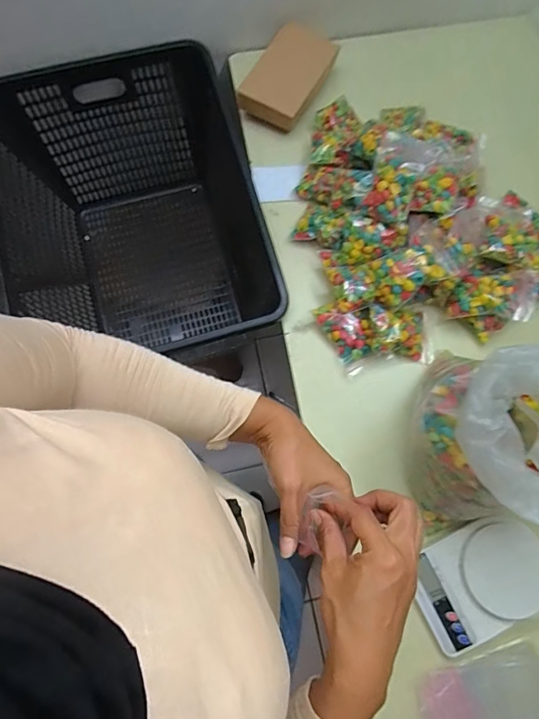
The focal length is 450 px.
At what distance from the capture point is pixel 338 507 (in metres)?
0.38

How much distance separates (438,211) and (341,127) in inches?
10.78

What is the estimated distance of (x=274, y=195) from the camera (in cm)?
79.1

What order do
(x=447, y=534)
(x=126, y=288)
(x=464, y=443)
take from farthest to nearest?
1. (x=126, y=288)
2. (x=447, y=534)
3. (x=464, y=443)

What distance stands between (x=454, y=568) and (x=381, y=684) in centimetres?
31.7

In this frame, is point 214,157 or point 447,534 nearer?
point 447,534

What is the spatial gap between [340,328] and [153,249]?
1.941 ft

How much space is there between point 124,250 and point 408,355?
0.72 metres

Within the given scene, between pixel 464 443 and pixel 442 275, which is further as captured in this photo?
pixel 442 275

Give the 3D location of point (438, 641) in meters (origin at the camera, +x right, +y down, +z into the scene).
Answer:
(0.221, 0.368, 0.580)

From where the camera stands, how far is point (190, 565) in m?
0.26

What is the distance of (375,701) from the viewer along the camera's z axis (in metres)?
0.32

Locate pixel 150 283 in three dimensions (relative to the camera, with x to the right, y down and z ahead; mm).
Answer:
(-275, -175, 1051)

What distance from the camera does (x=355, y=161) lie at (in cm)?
73.0

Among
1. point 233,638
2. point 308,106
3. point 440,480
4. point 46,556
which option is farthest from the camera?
point 308,106

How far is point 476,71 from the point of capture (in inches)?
35.77

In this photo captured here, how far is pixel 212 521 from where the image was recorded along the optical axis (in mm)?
281

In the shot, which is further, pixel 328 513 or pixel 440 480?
pixel 440 480

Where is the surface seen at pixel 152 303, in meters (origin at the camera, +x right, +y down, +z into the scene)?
(-0.266, -0.127, 1.036)

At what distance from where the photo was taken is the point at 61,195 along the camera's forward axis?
3.261ft

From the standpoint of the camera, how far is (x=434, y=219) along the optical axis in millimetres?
662

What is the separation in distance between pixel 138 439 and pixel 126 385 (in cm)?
13.9

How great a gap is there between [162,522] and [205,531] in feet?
0.10
